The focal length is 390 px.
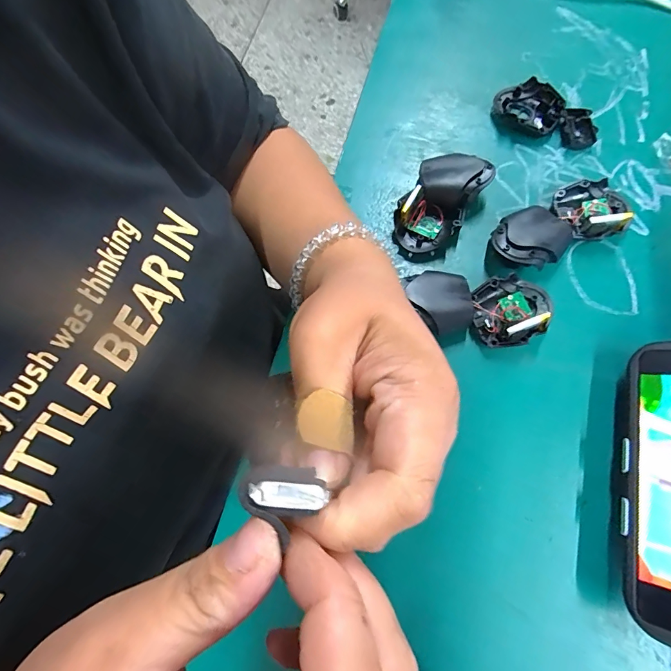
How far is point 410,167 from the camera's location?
0.361 metres

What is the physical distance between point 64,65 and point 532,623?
0.372 meters

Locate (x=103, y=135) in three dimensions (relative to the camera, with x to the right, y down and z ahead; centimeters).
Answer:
(-9.8, -8.4, 16.6)

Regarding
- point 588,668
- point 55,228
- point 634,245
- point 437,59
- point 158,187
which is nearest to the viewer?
point 55,228

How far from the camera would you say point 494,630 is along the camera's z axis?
0.243 metres

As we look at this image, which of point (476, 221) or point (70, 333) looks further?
point (476, 221)

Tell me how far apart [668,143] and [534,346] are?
240 mm

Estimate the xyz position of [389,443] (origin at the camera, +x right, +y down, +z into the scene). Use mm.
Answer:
(15, 30, 110)

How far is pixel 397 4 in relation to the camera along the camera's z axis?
42.9cm

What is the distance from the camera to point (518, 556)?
10.15 inches

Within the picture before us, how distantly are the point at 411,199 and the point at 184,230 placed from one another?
19.9cm

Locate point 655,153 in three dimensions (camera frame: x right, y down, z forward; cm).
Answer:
(28.4, -16.2, 35.1)

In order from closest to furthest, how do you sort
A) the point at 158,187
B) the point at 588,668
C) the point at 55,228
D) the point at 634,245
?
1. the point at 55,228
2. the point at 158,187
3. the point at 588,668
4. the point at 634,245

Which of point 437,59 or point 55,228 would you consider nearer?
point 55,228

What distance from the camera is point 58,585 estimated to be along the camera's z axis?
155mm

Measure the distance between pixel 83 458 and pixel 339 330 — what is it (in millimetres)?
126

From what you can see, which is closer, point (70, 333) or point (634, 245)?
point (70, 333)

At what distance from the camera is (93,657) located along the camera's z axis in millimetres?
92

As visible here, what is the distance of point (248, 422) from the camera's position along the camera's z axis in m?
0.209

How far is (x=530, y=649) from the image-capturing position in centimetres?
24.0

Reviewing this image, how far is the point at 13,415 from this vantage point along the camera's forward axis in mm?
152

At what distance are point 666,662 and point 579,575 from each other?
0.059 meters

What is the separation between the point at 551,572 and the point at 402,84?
1.437ft
